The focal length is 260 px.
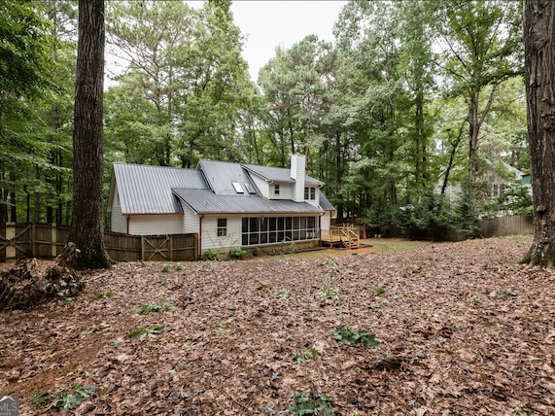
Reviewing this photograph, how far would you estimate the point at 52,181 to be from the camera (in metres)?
17.4

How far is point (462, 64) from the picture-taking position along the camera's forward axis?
17.9 m

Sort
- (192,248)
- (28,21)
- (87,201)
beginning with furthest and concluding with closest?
(192,248), (28,21), (87,201)

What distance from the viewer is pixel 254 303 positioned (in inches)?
173

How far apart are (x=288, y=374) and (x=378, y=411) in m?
0.80

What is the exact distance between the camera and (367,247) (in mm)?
18404

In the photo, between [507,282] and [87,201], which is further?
[87,201]

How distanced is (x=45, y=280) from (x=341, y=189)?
23650mm

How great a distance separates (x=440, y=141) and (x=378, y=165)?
26.7 ft

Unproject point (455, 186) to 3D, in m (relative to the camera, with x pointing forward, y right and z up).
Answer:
(25.42, 16.88, 2.08)

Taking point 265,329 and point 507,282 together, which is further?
point 507,282

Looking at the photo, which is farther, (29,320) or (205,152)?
(205,152)

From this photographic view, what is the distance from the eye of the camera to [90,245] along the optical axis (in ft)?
18.5

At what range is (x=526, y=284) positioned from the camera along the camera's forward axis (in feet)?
14.8

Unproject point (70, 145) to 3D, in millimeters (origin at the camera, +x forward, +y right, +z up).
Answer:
(14539, -12050, 3635)

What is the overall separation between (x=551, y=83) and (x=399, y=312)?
18.5 feet

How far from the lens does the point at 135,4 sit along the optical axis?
1733cm

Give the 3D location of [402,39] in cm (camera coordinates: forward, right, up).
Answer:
(1668, 786, 1063)

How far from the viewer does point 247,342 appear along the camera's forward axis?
10.1 ft

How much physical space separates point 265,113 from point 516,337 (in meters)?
27.7

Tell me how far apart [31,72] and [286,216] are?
1334cm

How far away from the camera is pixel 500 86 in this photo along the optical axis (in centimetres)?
1983

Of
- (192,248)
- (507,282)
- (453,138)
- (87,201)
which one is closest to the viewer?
(507,282)
